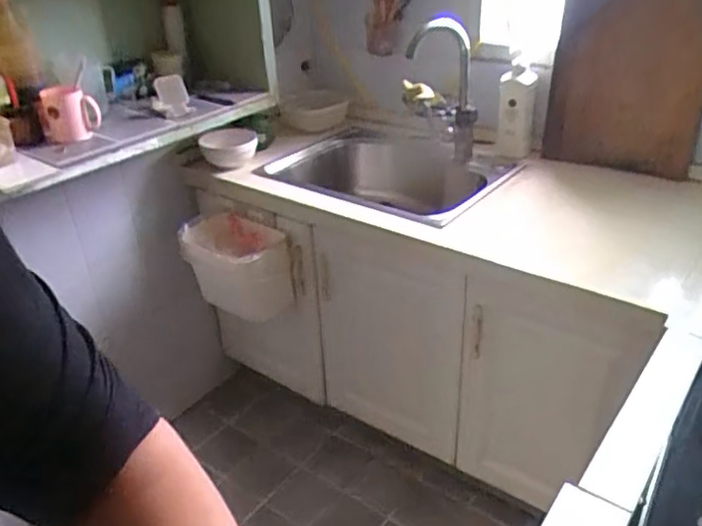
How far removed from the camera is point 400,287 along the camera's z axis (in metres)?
1.454

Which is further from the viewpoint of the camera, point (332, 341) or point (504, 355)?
point (332, 341)

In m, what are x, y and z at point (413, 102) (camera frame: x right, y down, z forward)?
(0.163, -0.421, 1.613)

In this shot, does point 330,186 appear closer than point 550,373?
No

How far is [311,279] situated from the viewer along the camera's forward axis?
1.625 meters

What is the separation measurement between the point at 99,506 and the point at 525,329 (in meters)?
1.008

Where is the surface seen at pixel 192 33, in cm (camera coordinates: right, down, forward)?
(-46.3, -67.4, 182.8)

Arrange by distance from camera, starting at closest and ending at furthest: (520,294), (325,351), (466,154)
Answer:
(520,294)
(466,154)
(325,351)

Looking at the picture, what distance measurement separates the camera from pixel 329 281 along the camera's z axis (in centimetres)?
159.2

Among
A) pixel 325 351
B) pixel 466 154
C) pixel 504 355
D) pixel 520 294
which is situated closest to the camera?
pixel 520 294

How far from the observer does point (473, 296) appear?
50.67 inches

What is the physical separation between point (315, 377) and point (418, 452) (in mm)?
374

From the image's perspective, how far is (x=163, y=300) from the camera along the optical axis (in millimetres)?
1677

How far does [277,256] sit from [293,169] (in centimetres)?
22.9

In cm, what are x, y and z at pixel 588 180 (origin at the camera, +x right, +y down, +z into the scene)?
(53.8, -18.6, 138.2)

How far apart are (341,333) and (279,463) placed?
0.475m

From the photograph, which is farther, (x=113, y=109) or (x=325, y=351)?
(x=325, y=351)

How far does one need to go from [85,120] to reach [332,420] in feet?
3.390

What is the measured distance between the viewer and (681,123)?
4.424 ft

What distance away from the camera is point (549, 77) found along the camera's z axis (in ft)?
4.806

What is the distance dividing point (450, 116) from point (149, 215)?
798 mm

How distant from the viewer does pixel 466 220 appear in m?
1.297

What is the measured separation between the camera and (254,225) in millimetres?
1572
